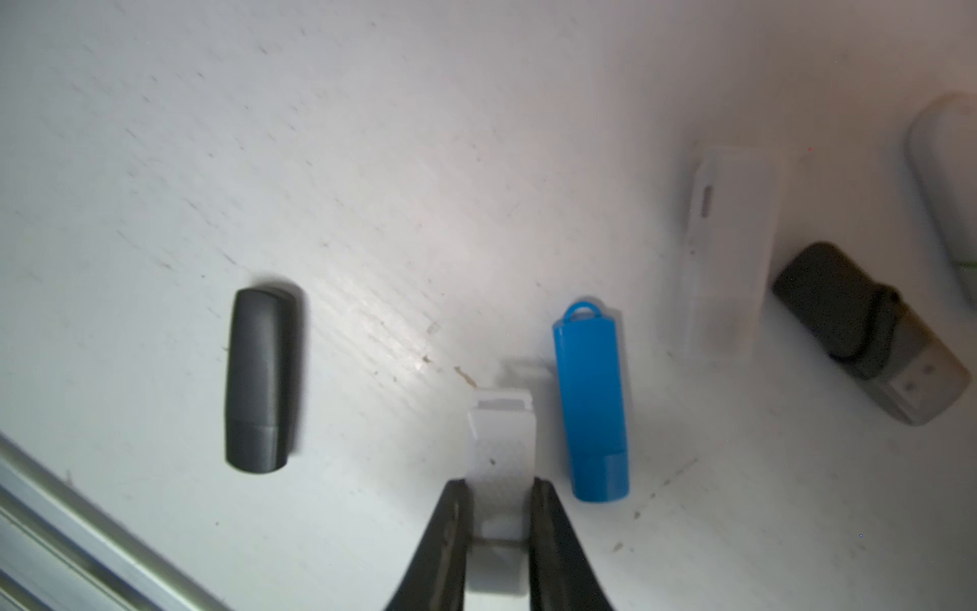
Need the blue drive located at <585, 334>'s length.
Around 6 cm long.
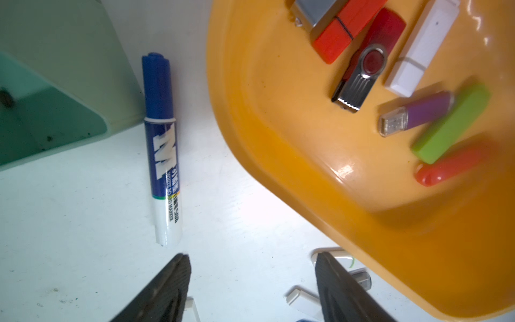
Need the blue marker located at <159, 121>'s length.
Around 12 cm long.
